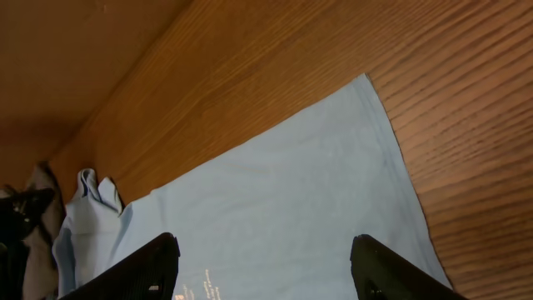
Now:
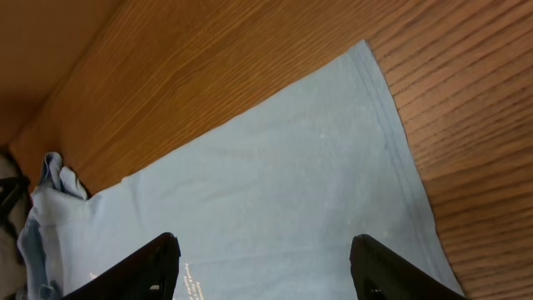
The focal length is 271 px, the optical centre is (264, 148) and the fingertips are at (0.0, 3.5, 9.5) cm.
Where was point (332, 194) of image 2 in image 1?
[338, 206]
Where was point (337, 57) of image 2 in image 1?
[342, 87]
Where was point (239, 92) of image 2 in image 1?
[257, 115]
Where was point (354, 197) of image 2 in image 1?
[357, 209]
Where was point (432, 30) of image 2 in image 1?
[422, 66]
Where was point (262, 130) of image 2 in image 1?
[277, 149]
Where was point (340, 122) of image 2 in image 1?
[345, 142]
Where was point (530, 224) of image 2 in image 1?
[511, 232]
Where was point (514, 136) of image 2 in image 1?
[493, 154]
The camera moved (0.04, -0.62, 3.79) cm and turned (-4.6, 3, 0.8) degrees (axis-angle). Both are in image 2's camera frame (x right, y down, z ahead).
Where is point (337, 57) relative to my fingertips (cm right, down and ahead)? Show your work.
In image 1: (342, 87)
Lens distortion: small
Corrected for the turn = (342, 87) rotated by (4.6, -3, -0.8) degrees = (327, 64)
Parallax in x = 327 − 337 = -10 px
Pixels from centre = 327 − 264 = 63 px
Depth = (focal length × move right − pixels from centre × move ahead) ÷ parallax = (271 × 0.04 − 63 × 3.79) ÷ (-10) = (10.84 − 238.77) ÷ (-10) = -227.93 ÷ (-10) = 22.8 cm
Right of the camera = (x − centre x) × depth ÷ focal length = (337 − 264) × 22.8 ÷ 271 = 6.1 cm
Down from the camera = (y − centre y) × depth ÷ focal length = (57 − 148) × 22.8 ÷ 271 = -7.7 cm
Offset = (right, down, depth) − fingertips = (6.1, -7.7, 22.8) − (0.0, 3.5, 9.5) = (6.1, -11.2, 13.3) cm
If I closed now, would that point be between the fingertips? no
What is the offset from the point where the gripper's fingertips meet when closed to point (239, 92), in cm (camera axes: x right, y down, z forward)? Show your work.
In image 1: (257, 115)
Lens distortion: small
Corrected for the turn = (257, 115) rotated by (4.6, -3, -0.8) degrees = (242, 93)
Parallax in x = 242 − 239 = 3 px, too small to triangulate
Depth ≈ 28.3 cm
Right of the camera = (x − centre x) × depth ÷ focal length = (239 − 264) × 28.3 ÷ 271 = -2.6 cm
Down from the camera = (y − centre y) × depth ÷ focal length = (92 − 148) × 28.3 ÷ 271 = -5.8 cm
Offset = (right, down, depth) − fingertips = (-2.6, -5.8, 28.3) − (0.0, 3.5, 9.5) = (-2.6, -9.3, 18.8) cm
If I closed now, would that point be between the fingertips? no
